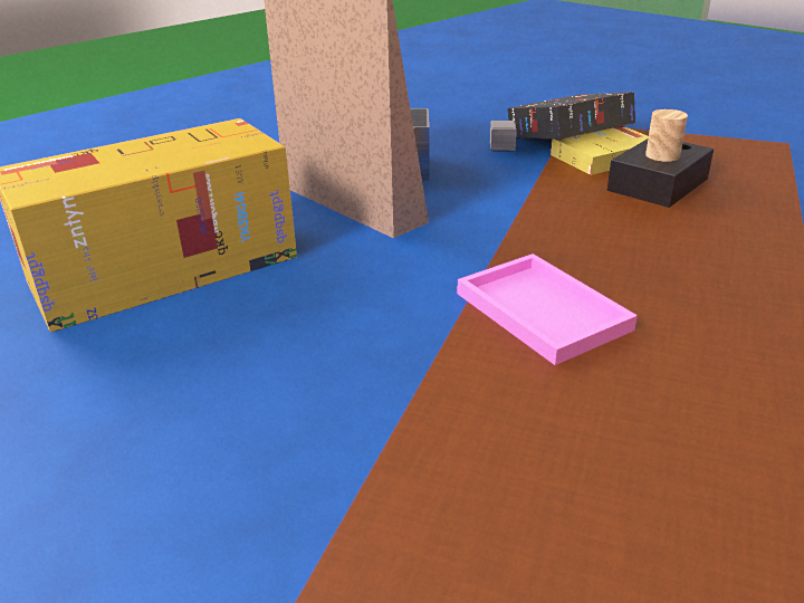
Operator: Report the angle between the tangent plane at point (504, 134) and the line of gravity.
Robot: 2 degrees
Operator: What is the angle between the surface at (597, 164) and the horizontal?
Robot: 89 degrees
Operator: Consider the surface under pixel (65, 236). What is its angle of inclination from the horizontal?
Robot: 90 degrees
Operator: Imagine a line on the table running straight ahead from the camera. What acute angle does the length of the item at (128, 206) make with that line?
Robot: 57 degrees
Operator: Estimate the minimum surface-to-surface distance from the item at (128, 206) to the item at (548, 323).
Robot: 12.4 cm
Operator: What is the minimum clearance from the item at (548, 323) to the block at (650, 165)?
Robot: 15.2 cm
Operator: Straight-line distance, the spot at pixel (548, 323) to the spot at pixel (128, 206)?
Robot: 26.3 cm
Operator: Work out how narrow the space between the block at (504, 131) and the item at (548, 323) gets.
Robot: 22.7 cm
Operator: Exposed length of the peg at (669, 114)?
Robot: 3.5 cm
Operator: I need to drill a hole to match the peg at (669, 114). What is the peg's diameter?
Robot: 2.7 cm
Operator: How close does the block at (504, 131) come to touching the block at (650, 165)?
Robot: 11.2 cm
